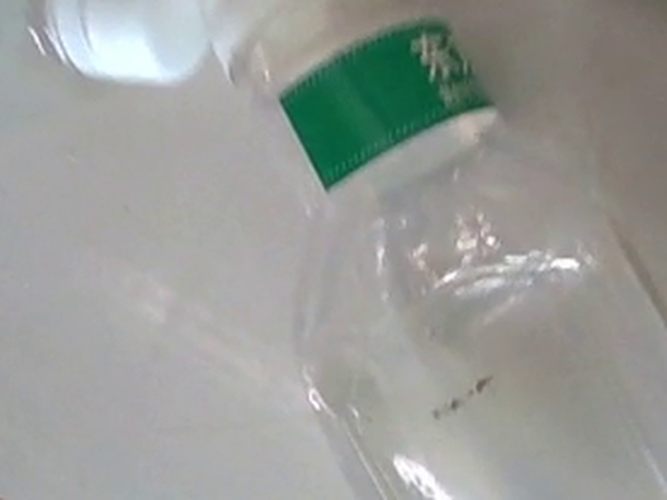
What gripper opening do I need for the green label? 1.8 cm
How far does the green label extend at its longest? 3.1 cm
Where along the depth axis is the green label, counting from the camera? 15.5 cm
